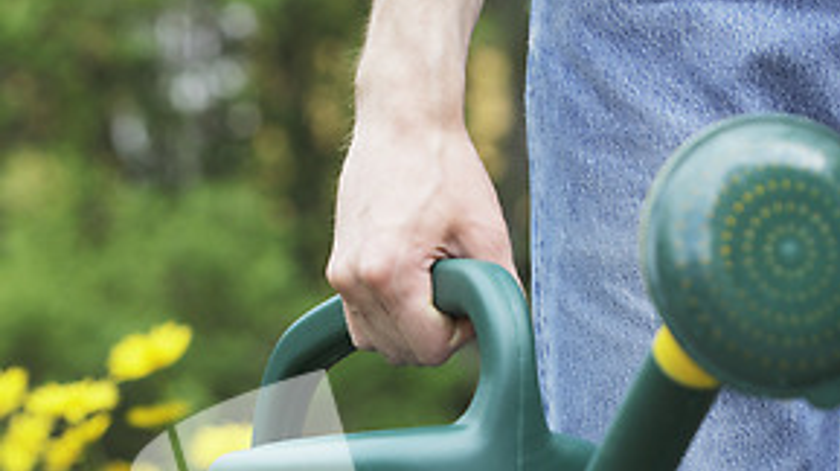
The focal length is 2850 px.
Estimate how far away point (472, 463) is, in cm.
125.7
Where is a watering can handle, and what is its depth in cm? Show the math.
Pixel: (451, 298)
Edge pixels: (265, 370), (533, 347)
Size in the image = sqrt((533 - 265)^2 + (370 - 347)^2) = 269 px
Physical size ≈ 12.0 cm
Distance = focal length * physical size / size in the image = 2850 * 12.0 / 269 = 127.1 cm
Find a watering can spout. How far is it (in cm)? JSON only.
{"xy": [736, 321], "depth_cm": 107.0}
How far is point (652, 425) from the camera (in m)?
1.141
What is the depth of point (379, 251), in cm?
127.9
